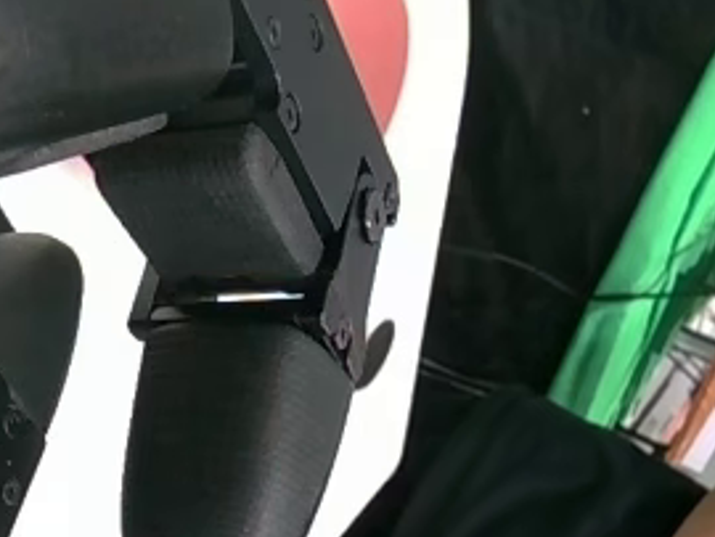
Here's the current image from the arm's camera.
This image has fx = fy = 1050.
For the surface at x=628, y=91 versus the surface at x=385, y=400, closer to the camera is the surface at x=385, y=400.
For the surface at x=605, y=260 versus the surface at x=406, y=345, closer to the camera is the surface at x=406, y=345.
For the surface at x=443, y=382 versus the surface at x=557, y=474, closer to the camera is the surface at x=557, y=474.
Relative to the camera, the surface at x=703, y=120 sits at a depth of 965 mm.
